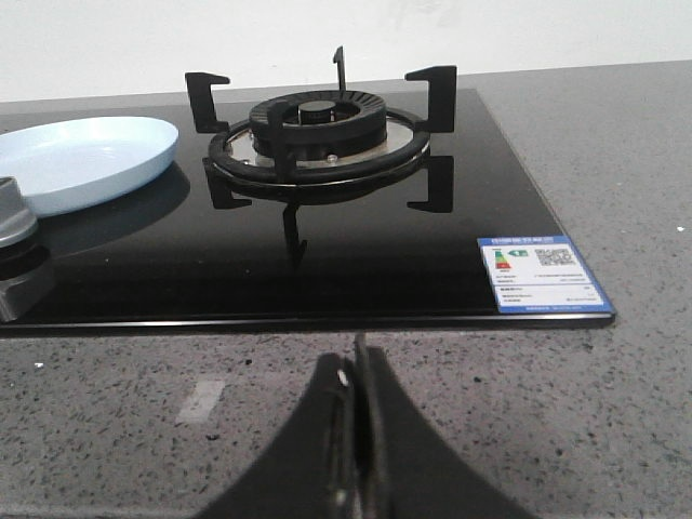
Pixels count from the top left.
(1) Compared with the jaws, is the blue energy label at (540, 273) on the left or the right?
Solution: Going by the photo, right.
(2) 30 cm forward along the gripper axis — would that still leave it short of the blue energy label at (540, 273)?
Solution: no
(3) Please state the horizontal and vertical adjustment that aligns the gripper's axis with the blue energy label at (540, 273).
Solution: The gripper should go 9.0 cm to the right and 3.0 cm down.
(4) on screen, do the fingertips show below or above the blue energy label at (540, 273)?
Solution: The fingertips appear below the blue energy label at (540, 273) in the photo.
